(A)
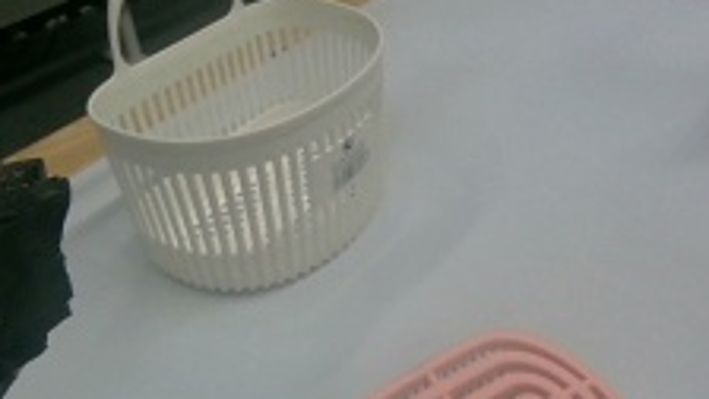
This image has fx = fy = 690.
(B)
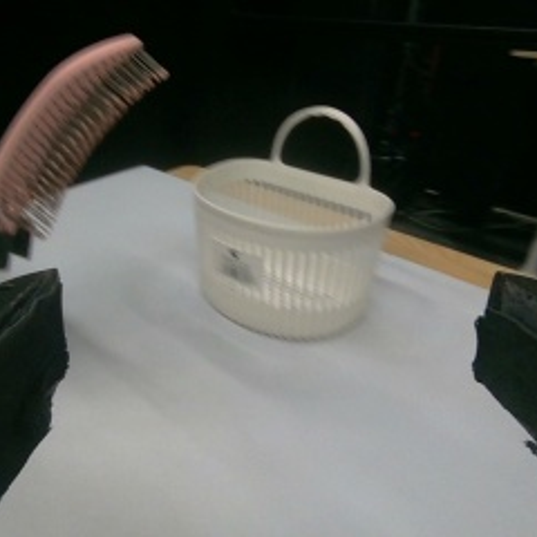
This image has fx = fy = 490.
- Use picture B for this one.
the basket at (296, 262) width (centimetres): 13.9
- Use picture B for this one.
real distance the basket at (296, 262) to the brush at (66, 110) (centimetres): 17.9
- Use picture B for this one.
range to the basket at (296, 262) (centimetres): 34.1
